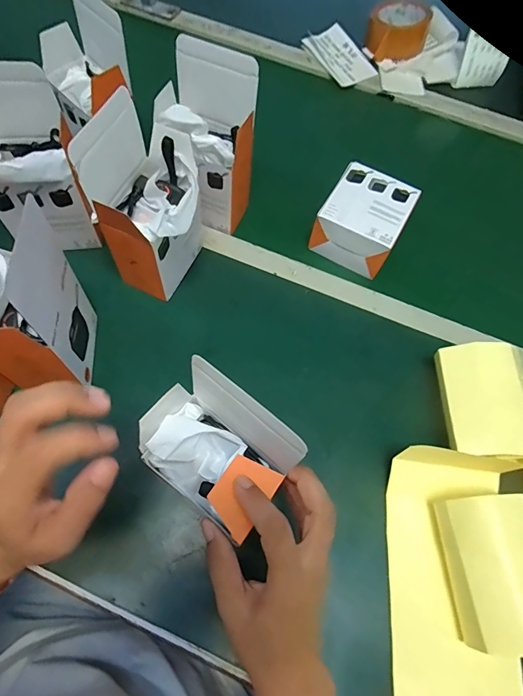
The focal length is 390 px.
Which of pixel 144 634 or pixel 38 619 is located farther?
pixel 38 619

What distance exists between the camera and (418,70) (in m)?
0.711

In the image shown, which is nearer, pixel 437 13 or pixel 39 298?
pixel 39 298

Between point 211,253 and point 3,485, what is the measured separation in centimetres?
36.8

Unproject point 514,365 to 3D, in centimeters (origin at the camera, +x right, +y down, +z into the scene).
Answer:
(25.8, 1.9, 41.3)

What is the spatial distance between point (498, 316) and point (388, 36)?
526 millimetres

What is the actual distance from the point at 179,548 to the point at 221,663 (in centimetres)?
9.9

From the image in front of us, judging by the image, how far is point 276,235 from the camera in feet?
2.906

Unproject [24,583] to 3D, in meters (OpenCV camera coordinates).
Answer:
(-0.306, 0.305, 0.485)

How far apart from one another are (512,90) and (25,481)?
2.955 feet

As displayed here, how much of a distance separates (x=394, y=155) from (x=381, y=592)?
78.1 cm

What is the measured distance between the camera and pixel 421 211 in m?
0.838

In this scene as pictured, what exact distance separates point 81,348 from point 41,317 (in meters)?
0.091

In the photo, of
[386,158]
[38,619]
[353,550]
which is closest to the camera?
[353,550]

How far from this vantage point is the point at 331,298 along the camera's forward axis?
501 millimetres

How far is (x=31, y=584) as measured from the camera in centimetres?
48.3

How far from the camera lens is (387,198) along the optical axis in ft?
1.680

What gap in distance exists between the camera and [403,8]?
721 millimetres

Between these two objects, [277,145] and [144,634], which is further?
[277,145]

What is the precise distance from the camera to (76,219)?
1.470 feet

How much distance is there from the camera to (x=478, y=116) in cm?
67.8

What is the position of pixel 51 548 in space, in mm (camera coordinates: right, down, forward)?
(-128, 123, 230)

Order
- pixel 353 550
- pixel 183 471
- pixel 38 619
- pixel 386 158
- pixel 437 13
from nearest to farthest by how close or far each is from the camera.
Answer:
pixel 183 471
pixel 353 550
pixel 38 619
pixel 437 13
pixel 386 158
